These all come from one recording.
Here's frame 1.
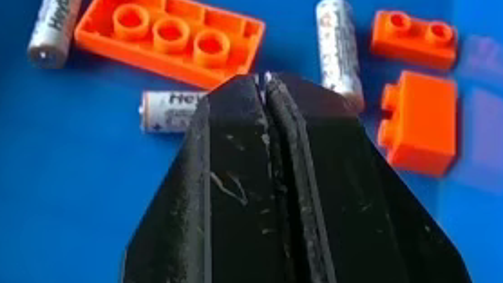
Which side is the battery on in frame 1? left
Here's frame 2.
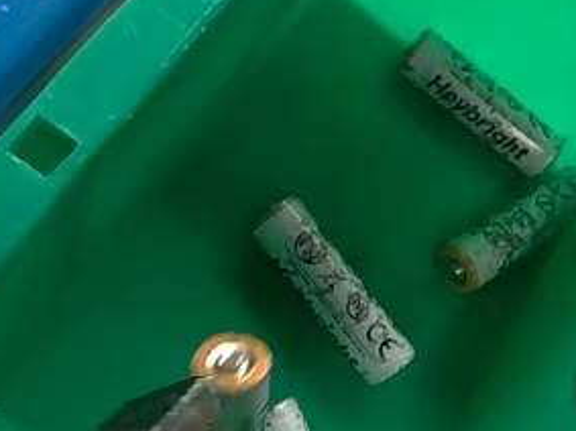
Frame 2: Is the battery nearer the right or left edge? right
